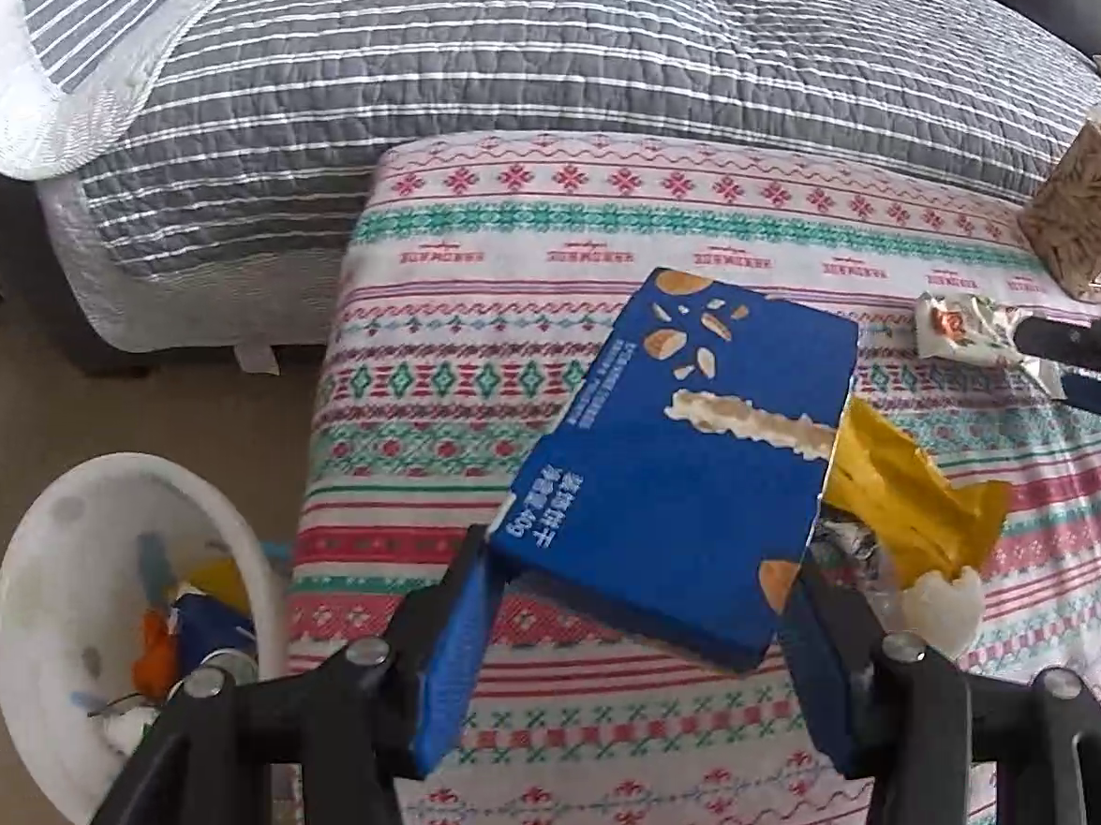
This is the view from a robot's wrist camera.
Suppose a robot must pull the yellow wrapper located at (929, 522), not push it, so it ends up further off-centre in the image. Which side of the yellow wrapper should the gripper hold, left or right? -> right
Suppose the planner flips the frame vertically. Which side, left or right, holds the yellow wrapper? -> right
